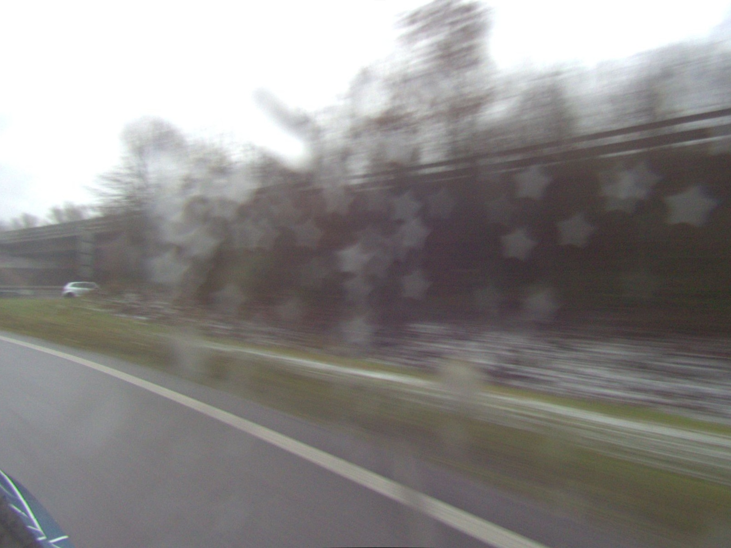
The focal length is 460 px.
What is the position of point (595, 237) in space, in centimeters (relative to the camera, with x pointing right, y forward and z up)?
(498, 966, 76)

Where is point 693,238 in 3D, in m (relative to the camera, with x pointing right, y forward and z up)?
(5.89, 7.95, 0.61)

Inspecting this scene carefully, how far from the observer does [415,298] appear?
12.4m

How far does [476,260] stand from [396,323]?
2745mm

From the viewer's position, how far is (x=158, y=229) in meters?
25.1

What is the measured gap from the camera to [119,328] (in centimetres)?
1789

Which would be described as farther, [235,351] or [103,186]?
[103,186]

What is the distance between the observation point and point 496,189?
10.8 meters

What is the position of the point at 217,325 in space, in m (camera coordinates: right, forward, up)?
(-4.94, 15.50, -1.67)

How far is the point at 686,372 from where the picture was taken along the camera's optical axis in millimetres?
6755

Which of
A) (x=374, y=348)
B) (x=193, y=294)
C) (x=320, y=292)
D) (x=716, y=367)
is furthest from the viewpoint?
(x=193, y=294)

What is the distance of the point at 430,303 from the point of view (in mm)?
11764

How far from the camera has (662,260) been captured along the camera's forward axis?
8950mm

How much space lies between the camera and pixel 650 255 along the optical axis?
31.8 feet

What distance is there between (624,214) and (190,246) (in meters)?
16.1

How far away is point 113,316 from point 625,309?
1956cm

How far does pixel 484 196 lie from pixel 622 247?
338 cm

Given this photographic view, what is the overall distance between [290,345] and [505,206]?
6.63 metres

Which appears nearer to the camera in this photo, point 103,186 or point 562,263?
point 562,263

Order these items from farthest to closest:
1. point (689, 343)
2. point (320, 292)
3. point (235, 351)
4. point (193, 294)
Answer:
point (193, 294) > point (320, 292) > point (235, 351) > point (689, 343)

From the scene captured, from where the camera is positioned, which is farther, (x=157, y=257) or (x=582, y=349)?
(x=157, y=257)

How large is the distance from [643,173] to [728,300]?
3.86 meters

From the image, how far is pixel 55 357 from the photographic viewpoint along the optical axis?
31.7ft
